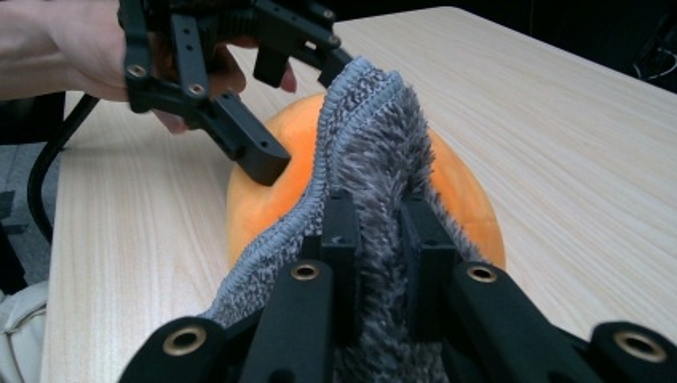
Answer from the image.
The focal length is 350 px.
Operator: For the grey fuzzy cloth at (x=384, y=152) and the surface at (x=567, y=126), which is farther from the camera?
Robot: I think the surface at (x=567, y=126).
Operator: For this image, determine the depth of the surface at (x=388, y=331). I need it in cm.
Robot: About 7.9 centimetres from the camera.
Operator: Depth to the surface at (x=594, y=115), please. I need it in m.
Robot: That's 0.349 metres.
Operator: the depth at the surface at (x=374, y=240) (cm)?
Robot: Roughly 8.6 centimetres from the viewpoint.
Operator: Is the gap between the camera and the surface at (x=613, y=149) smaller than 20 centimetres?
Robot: No.
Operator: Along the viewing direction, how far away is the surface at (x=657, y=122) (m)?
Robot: 0.342 metres or so.
